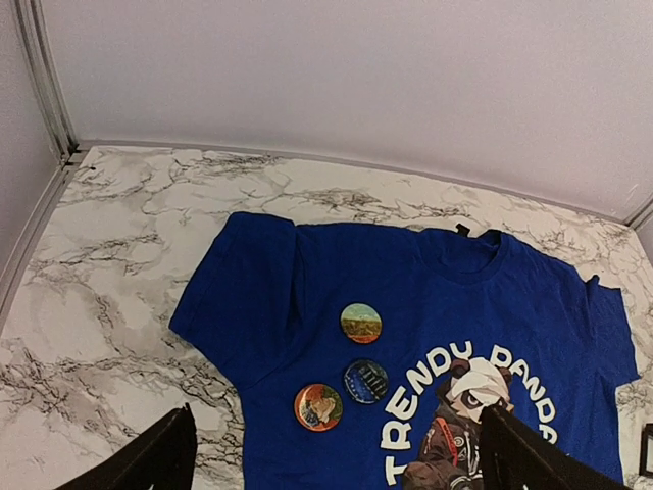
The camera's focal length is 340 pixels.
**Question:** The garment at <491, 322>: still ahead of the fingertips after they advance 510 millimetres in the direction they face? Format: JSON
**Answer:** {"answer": false}

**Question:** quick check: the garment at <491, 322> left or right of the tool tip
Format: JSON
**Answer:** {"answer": "right"}

